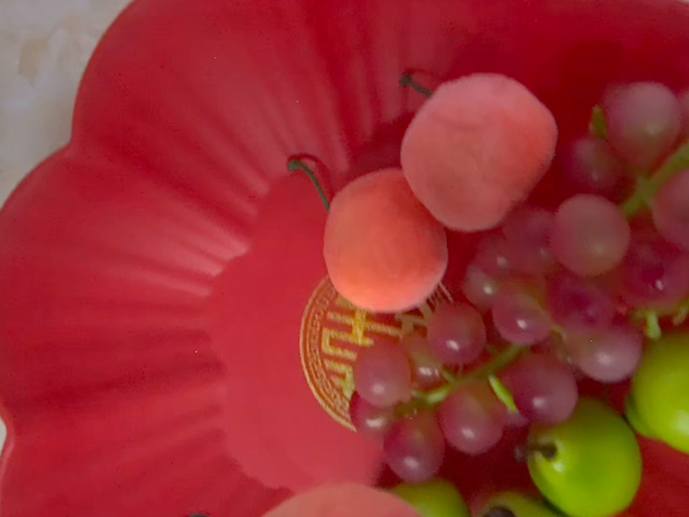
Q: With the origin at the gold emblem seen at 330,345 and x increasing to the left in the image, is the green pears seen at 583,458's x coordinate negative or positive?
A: negative
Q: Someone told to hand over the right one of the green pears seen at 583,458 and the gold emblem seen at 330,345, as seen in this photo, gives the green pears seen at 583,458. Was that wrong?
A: no
